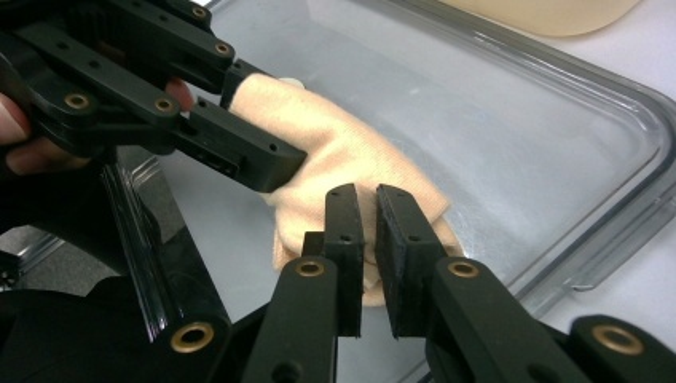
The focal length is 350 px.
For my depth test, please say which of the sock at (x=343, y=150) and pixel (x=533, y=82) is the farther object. Of the sock at (x=343, y=150) and pixel (x=533, y=82), the more distant from the viewpoint is pixel (x=533, y=82).
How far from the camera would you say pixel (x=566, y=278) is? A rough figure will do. The distance from the camera to pixel (x=566, y=278) is 11cm.
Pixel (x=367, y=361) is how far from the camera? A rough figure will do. From the viewpoint of this photo, pixel (x=367, y=361) is 11cm away.
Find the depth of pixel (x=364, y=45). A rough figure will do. Relative to the camera, pixel (x=364, y=45) sits at a depth of 20cm.
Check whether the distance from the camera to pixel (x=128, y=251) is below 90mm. no
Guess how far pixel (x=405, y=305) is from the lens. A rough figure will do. Looking through the camera, pixel (x=405, y=305) is about 7cm away.
